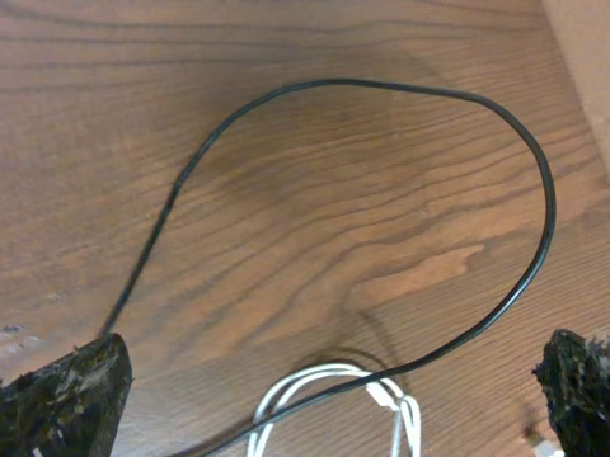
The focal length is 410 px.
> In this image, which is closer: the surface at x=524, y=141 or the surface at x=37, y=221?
The surface at x=37, y=221
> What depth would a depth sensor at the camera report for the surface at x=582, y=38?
About 352 millimetres
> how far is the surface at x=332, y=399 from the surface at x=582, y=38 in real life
About 375 millimetres
